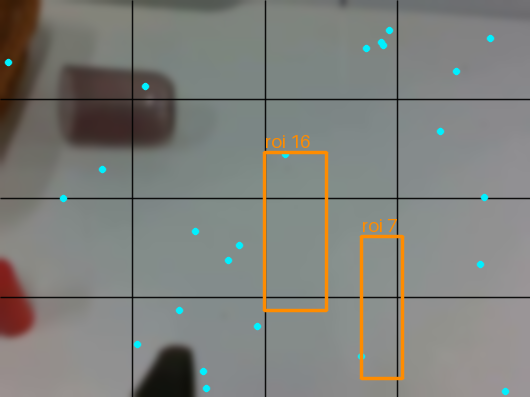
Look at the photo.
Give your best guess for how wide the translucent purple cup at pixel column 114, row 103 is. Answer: 10.1 cm
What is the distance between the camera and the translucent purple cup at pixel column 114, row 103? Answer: 51.5 cm
